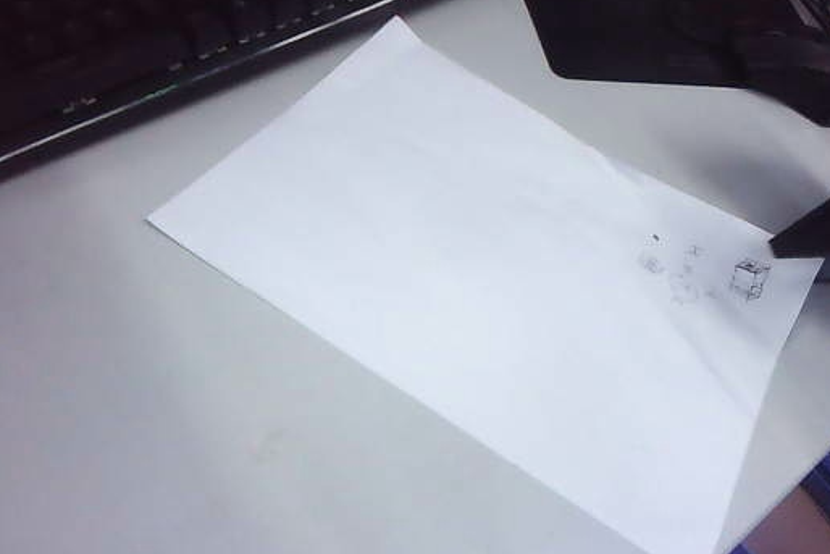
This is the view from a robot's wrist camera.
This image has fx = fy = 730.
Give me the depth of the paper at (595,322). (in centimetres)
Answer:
The z-distance from the camera to the paper at (595,322) is 37.7 centimetres.
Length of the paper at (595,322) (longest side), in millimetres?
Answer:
Measured end to end, the paper at (595,322) is approximately 292 millimetres.
